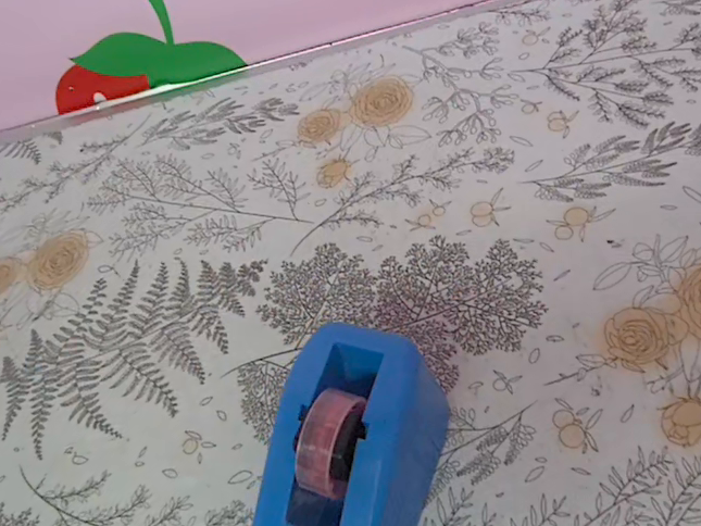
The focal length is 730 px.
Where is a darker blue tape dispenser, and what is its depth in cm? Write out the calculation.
Location: (362, 411)
Edge pixels: (263, 480), (417, 524)
Span in the image = √((417 - 263)² + (524 - 480)²) = 160 px
Real span ≈ 6.2 cm
Distance from the camera = focal length × real span / span in the image = 730 × 6.2 / 160 = 28.3 cm
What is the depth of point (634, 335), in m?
0.322
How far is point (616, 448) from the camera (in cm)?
29.7
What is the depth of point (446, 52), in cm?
45.8
